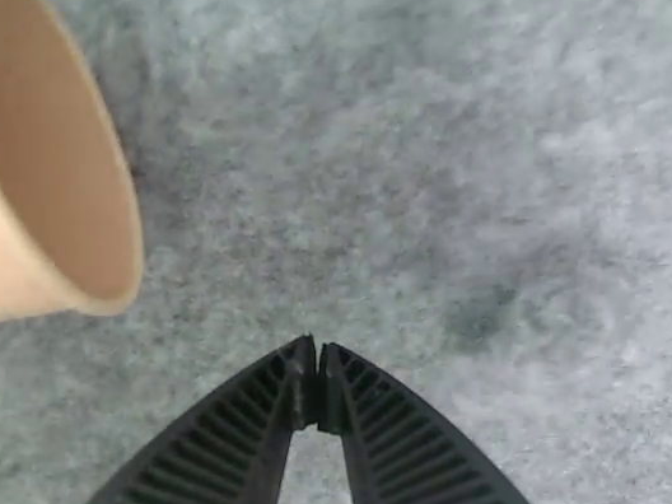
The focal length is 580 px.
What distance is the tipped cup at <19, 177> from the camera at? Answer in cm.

Around 14 centimetres.

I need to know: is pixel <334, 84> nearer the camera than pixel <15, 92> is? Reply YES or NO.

NO

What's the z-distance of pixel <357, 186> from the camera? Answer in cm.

Estimated at 17 centimetres.

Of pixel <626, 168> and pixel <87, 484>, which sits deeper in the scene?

Pixel <626, 168> is more distant.

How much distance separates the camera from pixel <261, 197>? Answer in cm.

About 16 centimetres from the camera.

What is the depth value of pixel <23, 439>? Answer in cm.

15 centimetres, roughly.

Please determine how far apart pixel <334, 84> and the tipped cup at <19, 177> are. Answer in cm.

It's about 8 centimetres.

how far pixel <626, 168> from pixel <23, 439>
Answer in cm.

roughly 19 centimetres

